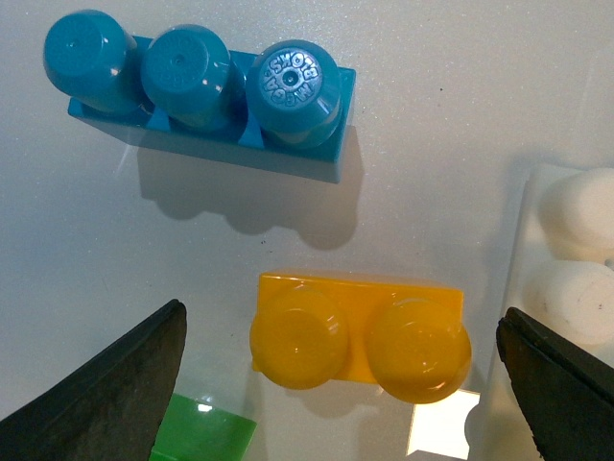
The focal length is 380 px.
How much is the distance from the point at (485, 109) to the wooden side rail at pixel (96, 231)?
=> not found
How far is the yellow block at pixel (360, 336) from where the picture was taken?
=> 11.3 cm
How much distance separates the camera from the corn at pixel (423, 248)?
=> no corn in this image
